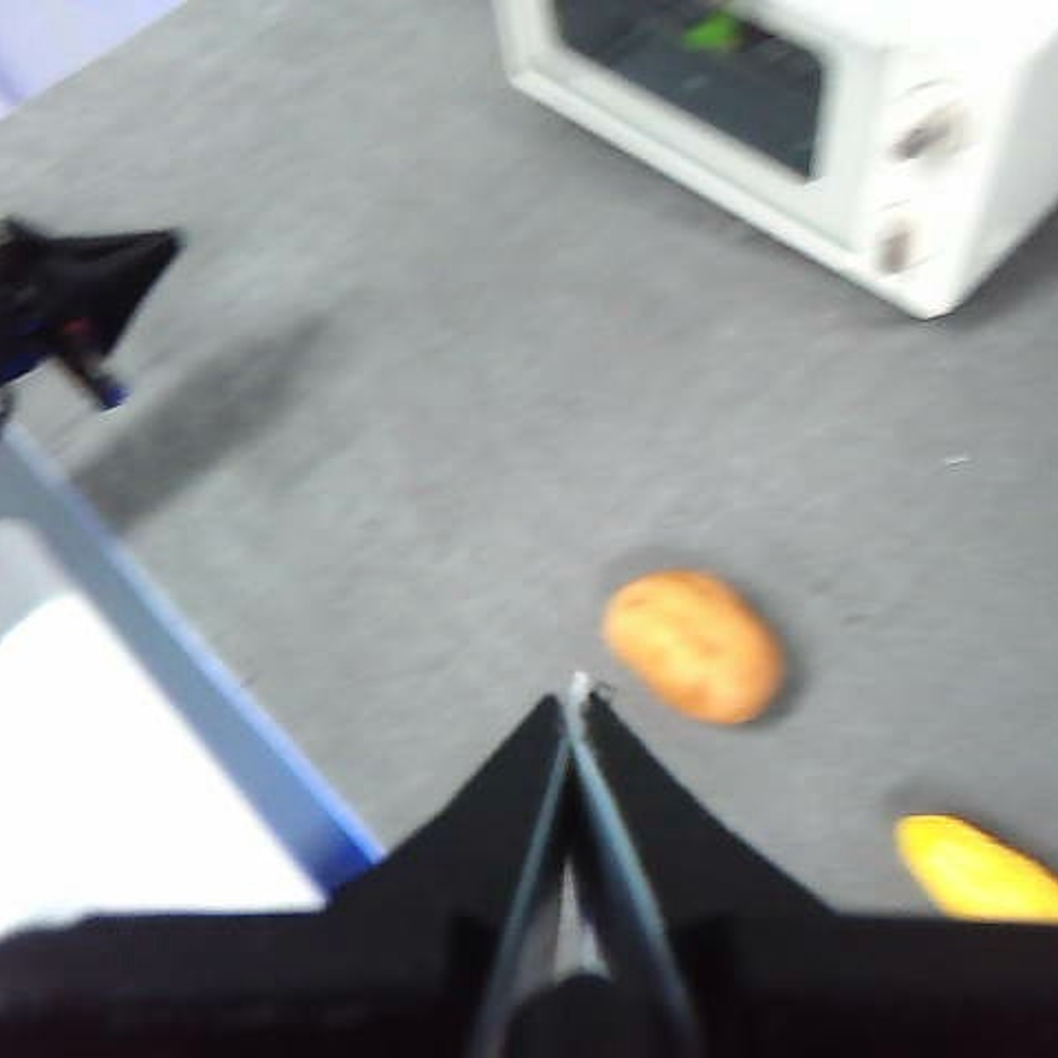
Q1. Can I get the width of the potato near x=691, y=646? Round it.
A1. 6 cm

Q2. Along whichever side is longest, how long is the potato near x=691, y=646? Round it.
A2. 9 cm

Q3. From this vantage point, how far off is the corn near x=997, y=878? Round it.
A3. 43 cm

